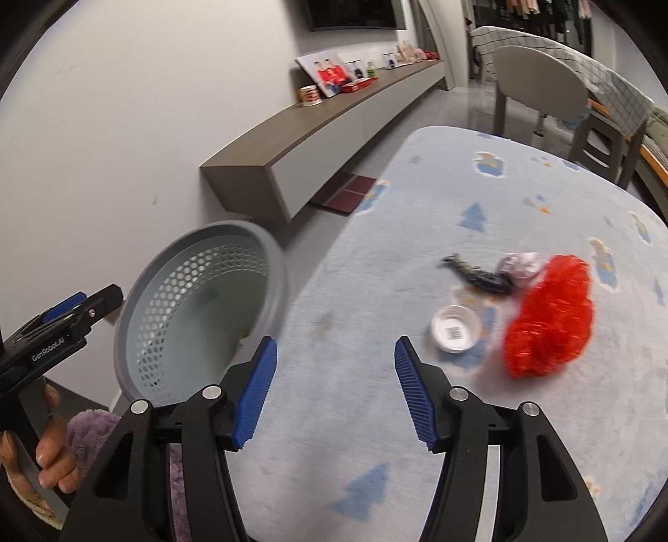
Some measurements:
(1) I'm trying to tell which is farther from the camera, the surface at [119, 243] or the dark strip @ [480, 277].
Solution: It's the surface at [119, 243].
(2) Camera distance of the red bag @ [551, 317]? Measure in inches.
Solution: It's about 5.2 in away.
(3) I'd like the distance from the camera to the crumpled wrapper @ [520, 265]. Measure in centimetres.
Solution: Around 18.7 cm.
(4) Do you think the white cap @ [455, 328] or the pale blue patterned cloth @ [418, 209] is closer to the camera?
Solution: The white cap sits closer.
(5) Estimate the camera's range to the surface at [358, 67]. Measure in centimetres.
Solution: Looks like 100.6 cm.
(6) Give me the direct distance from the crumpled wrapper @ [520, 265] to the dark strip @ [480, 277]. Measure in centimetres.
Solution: Somewhere around 4.1 cm.
